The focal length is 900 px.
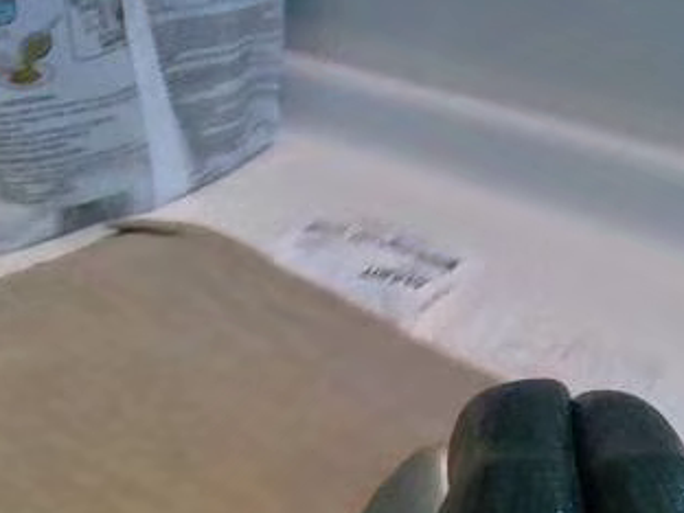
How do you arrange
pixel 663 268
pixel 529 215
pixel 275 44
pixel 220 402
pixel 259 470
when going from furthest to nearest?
1. pixel 275 44
2. pixel 529 215
3. pixel 663 268
4. pixel 220 402
5. pixel 259 470

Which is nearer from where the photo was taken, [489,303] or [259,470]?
[259,470]

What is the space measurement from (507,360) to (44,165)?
0.540ft

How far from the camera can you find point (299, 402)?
0.795 feet

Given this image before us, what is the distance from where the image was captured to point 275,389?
0.249 meters

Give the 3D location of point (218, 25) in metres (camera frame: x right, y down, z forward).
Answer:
(-0.045, -0.086, 0.356)

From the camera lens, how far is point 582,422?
8.3cm

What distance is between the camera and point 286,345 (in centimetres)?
26.7

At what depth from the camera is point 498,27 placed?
13.55 inches

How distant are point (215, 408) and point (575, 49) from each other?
188 mm

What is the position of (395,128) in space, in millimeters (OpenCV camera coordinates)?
(23, -53, 381)

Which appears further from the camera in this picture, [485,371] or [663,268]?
[663,268]

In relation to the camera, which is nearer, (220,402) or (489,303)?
(220,402)

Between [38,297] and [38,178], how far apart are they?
4.5 centimetres

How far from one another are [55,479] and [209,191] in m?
0.165

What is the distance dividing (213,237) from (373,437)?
0.119m

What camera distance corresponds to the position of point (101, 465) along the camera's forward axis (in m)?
0.222

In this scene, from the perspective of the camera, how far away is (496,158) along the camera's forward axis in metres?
0.356

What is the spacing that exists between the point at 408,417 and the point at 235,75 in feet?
0.606

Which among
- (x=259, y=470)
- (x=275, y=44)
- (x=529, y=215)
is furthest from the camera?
(x=275, y=44)

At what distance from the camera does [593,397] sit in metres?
0.088

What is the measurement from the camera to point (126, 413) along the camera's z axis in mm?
240

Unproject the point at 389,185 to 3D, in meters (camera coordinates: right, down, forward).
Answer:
(0.020, -0.028, 0.370)
